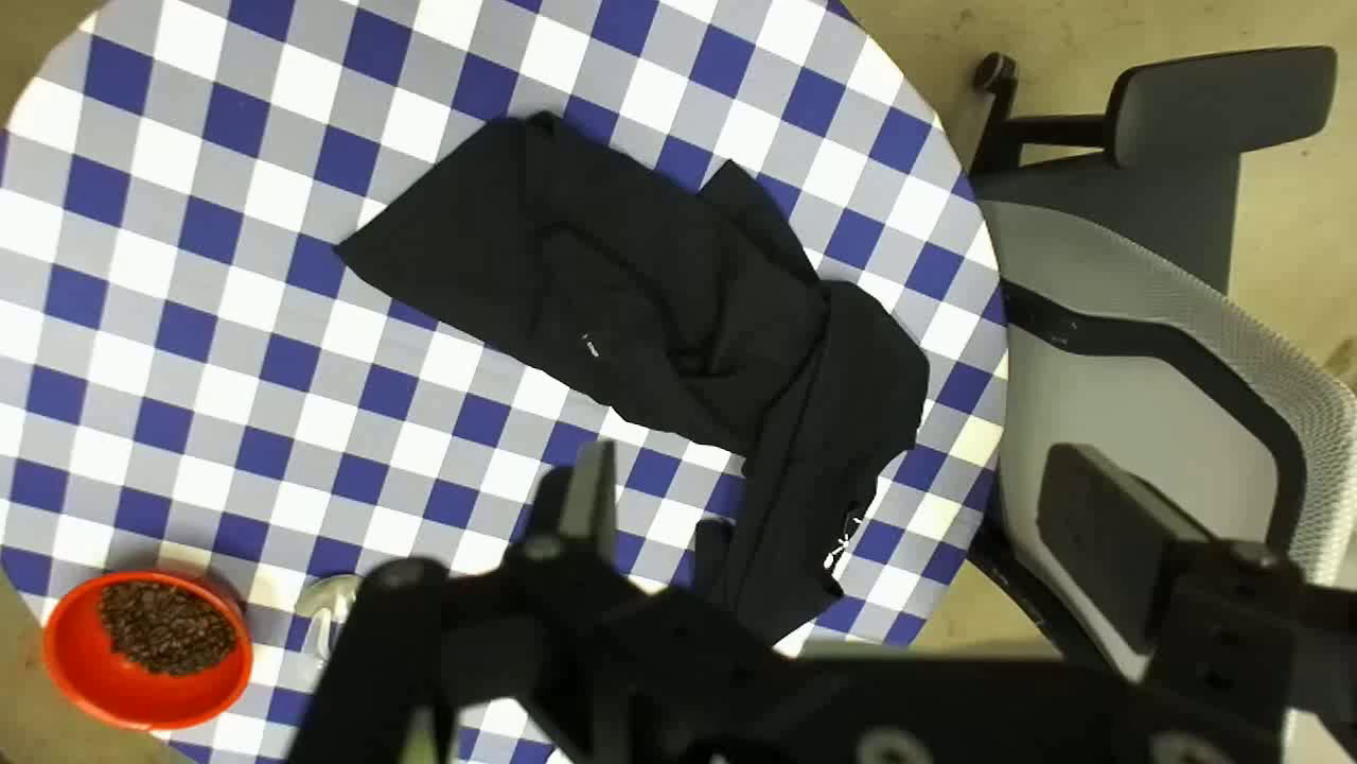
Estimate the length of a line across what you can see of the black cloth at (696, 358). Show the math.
Real size ≈ 47.8 cm
Edge pixels: (465, 142), (861, 513)
Size in pixels = √((861 - 465)² + (513 - 142)²) = 543 px
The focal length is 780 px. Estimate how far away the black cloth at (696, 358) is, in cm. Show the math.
Distance from the camera = focal length · real size / size in pixels = 780 · 47.8 / 543 = 68.7 cm
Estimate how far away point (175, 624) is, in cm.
69.8
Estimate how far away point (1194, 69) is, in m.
0.76
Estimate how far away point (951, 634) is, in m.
1.83
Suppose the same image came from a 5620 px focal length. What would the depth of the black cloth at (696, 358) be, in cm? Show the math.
Distance from the camera = focal length · real size / size in pixels = 5620 · 47.8 / 543 = 494.7 cm
